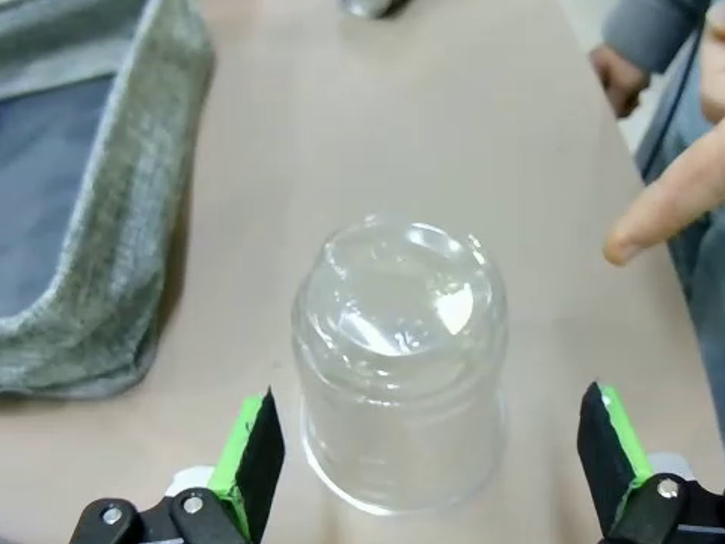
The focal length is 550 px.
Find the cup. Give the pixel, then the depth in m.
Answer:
(401,345), 0.139 m

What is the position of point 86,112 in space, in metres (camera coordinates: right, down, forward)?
(-0.197, -0.112, 0.350)

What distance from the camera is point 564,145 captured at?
306 mm

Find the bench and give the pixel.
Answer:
(359, 142)

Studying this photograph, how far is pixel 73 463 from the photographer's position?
227mm

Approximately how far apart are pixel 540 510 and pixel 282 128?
9.95 inches

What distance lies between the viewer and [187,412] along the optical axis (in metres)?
0.24

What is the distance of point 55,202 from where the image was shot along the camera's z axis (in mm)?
308

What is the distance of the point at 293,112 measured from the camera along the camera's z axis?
0.34m

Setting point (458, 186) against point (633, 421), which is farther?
point (458, 186)

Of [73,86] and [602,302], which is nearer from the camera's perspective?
[602,302]

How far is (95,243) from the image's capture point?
211 mm

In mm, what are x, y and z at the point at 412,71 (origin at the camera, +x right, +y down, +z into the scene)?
(32, -132, 349)

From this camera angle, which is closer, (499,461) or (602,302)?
(499,461)

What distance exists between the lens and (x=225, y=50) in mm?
378

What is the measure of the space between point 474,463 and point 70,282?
176 mm

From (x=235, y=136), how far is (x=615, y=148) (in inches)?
9.08

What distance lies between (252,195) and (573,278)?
0.18 m

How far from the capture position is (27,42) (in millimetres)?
359
